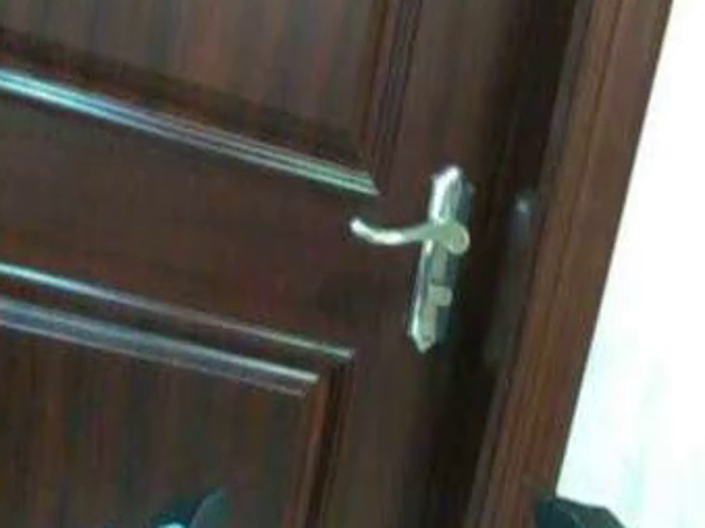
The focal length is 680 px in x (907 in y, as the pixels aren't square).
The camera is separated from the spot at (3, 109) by 65.3 cm.
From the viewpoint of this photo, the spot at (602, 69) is 60.4 cm away.
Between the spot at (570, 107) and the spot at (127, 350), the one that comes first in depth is the spot at (570, 107).
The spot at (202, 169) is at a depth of 68.5 cm.
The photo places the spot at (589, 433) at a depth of 68.2 cm.
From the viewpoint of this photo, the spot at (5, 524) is 72.2 cm away.
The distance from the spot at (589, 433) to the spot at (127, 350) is 47.9 cm.
